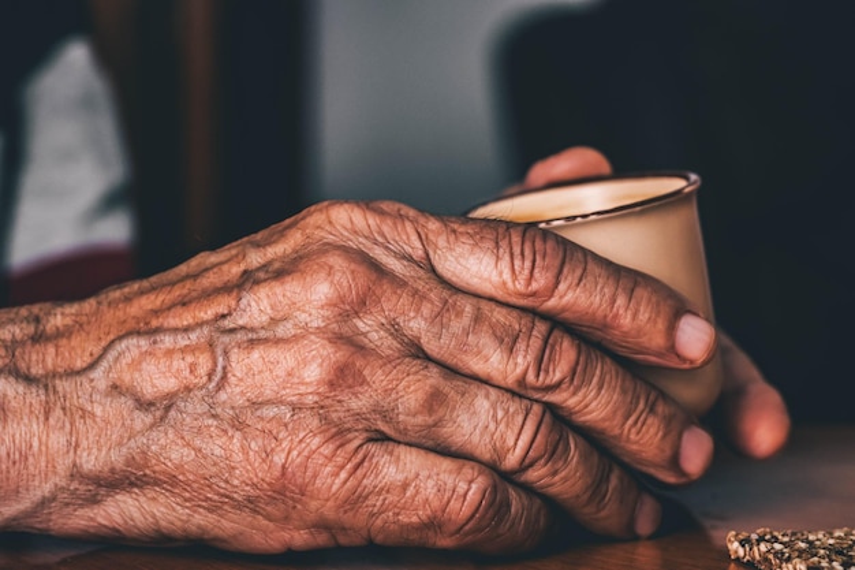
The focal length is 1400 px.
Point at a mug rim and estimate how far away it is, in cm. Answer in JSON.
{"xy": [645, 202], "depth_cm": 40.6}
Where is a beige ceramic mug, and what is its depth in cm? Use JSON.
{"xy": [637, 243], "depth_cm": 41.5}
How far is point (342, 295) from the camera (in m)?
0.414
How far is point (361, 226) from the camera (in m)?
0.427
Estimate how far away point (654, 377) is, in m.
0.428
